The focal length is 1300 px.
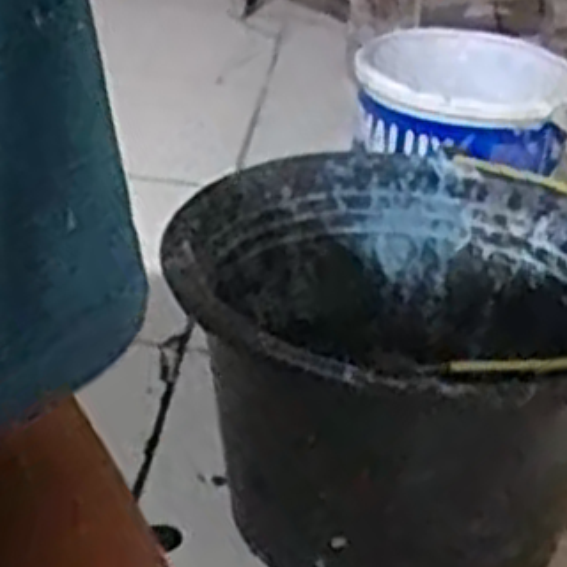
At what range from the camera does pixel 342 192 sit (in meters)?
0.890

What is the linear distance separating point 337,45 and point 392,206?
0.842m

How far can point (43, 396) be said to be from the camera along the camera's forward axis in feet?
1.161

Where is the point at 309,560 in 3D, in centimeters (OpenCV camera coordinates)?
(1.5, 16.5, 78.6)

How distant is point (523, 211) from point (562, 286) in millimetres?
57

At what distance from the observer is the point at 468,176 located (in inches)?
34.87

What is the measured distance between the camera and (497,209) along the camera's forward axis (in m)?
0.888

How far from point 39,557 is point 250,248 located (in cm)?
54.1

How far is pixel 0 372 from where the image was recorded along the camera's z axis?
1.108 feet

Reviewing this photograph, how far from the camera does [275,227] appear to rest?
87.8 cm

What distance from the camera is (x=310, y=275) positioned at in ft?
2.930

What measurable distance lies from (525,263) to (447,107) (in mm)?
182

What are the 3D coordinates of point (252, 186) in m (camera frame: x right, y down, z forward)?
(-0.020, -0.064, 0.854)

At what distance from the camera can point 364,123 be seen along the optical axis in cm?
108.3

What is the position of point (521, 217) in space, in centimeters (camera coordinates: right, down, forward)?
(16.1, -4.5, 87.9)

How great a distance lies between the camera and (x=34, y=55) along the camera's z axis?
305 mm
